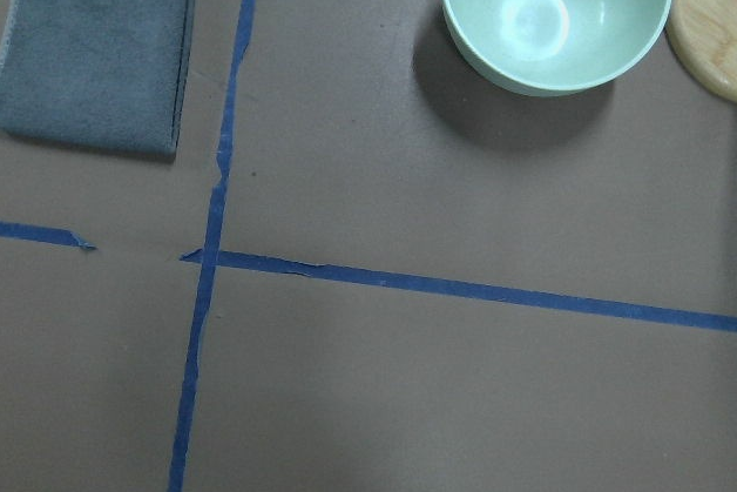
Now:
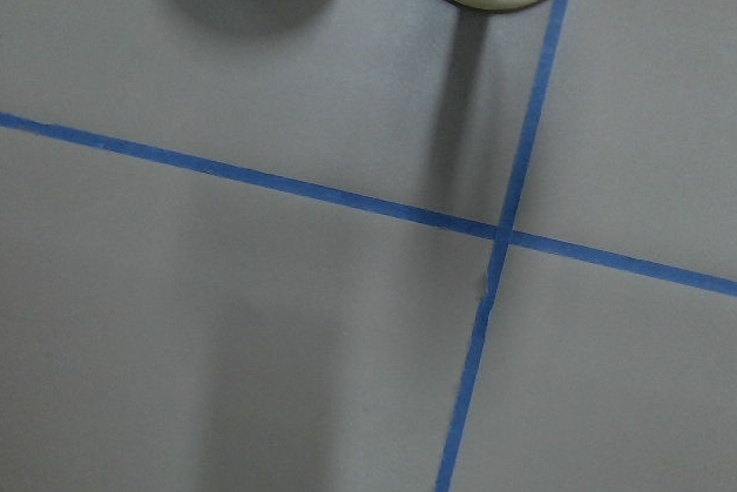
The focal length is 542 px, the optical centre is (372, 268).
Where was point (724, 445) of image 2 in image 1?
out of view
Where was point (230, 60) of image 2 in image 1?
[529, 192]
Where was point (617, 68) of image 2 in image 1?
out of view
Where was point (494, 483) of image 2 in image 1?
out of view
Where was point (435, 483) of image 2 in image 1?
out of view
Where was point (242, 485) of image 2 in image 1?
out of view
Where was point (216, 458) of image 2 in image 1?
out of view
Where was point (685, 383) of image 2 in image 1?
out of view
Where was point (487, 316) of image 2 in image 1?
out of view
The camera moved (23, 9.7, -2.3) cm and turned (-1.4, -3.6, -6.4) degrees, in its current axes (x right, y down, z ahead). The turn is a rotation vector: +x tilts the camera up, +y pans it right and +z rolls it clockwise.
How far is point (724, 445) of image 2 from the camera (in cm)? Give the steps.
Match in image 1: out of view, so can't triangulate
Estimated depth ≈ 36.2 cm
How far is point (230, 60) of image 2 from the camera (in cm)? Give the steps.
Match in image 1: (529, 192)
Lens distortion: small
Corrected for the turn = (529, 192) rotated by (1.4, 3.6, 6.4) degrees = (576, 197)
Disparity in x = 576 - 230 = 346 px
Pixels from centre = 576 - 372 = 204 px
Depth = (focal length × move right - pixels from centre × move ahead) / disparity = (542 × 23 - 204 × (-2.3)) / 346 = (12466 - (-469.2)) / 346 = 12935.2 / 346 = 37.4 cm
